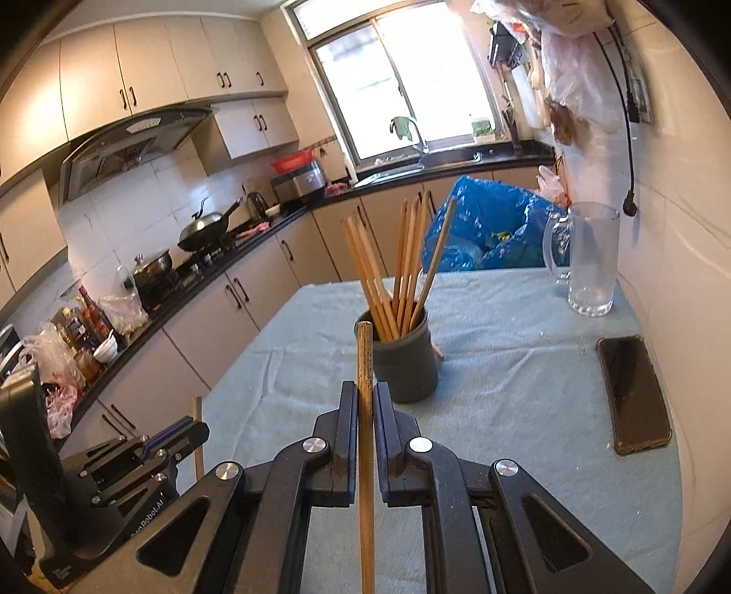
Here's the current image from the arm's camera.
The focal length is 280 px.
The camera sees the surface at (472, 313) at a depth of forty-two centimetres.
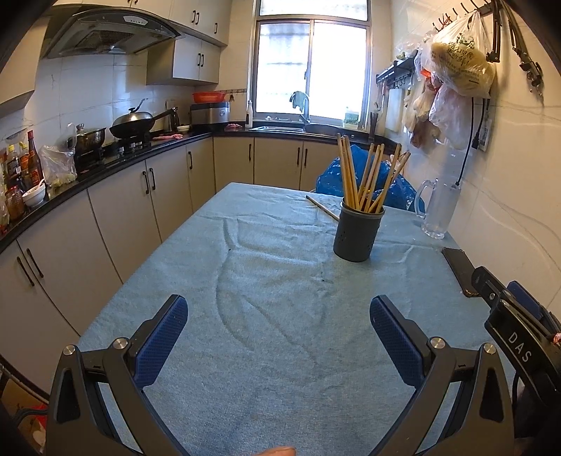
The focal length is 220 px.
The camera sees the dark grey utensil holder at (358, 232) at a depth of thirty-five centimetres.
